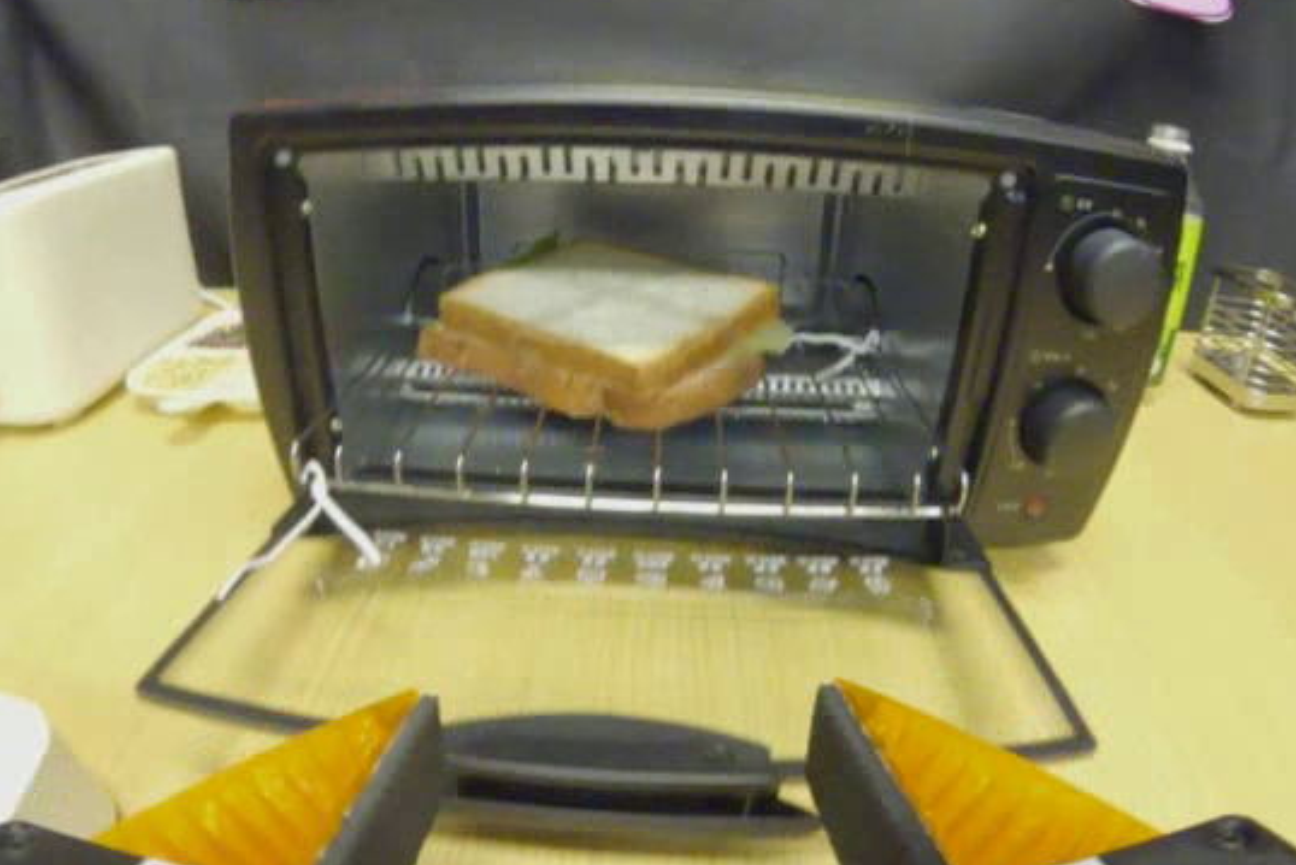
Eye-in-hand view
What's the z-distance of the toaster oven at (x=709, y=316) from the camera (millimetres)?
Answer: 277 millimetres
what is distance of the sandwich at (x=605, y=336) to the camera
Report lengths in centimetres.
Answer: 26.8 centimetres
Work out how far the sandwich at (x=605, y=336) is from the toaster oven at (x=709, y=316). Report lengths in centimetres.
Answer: 3.9 centimetres
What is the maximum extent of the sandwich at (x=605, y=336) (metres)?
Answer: 0.124 metres
